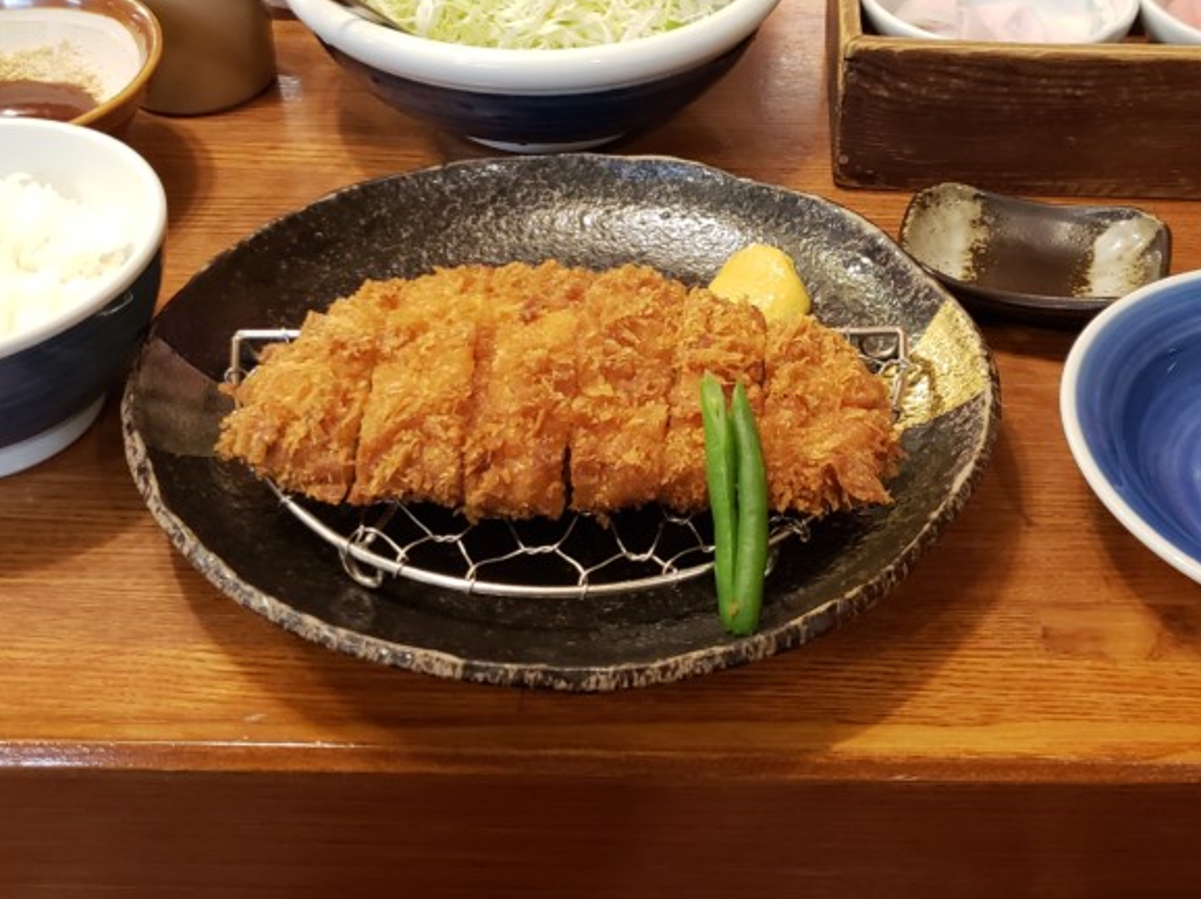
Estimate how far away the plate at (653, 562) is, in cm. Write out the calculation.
Opposite edges: (119, 420), (1001, 420)
True span ≈ 28.2 cm
Span in the image = 1001 - 119 = 882 px
Focal length ≈ 1600 px
Distance from the camera = focal length · true span / span in the image = 1600 · 28.2 / 882 = 51.2 cm
